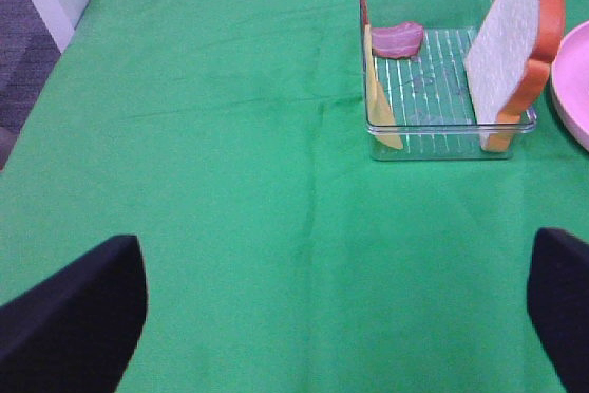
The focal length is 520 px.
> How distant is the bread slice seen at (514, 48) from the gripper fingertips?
32.3 cm
